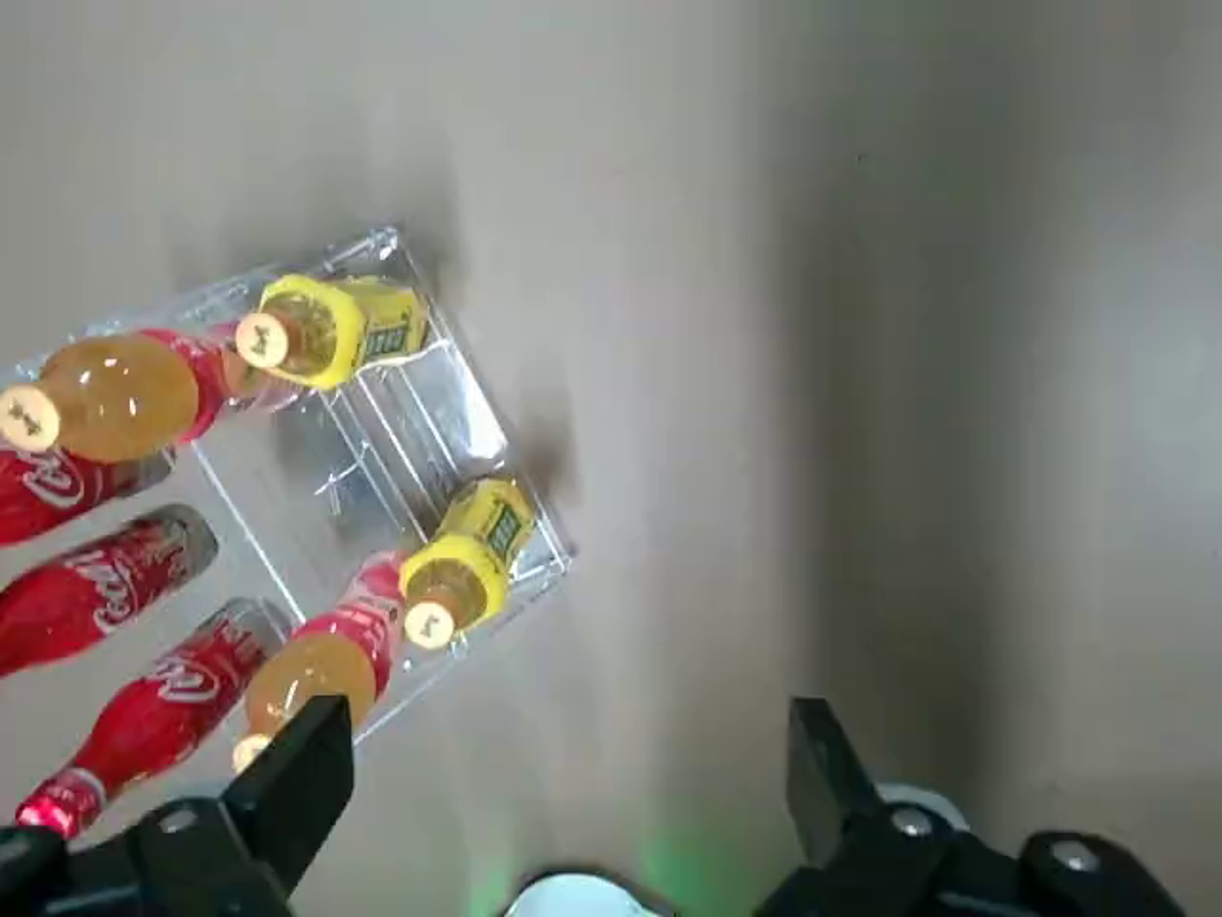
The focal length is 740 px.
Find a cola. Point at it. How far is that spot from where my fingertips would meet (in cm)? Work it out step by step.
Where the fingertips would meet: at (575, 709), depth ≈ 15.6 cm
Cola: at (79, 597), depth ≈ 37.6 cm
Ahead = object depth - fingertip depth = 37.6 - 15.6 = 22.0 cm
Right of the fingertips ≈ -26.6 cm
Down from the fingertips ≈ 1.5 cm
Straight-line distance = sqrt(ahead^2 + right^2 + down^2) = sqrt(22.0^2 + (-26.6)^2 + 1.5^2) = 34.6 cm
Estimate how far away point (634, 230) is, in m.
0.58
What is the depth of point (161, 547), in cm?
44.1
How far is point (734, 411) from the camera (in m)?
0.61
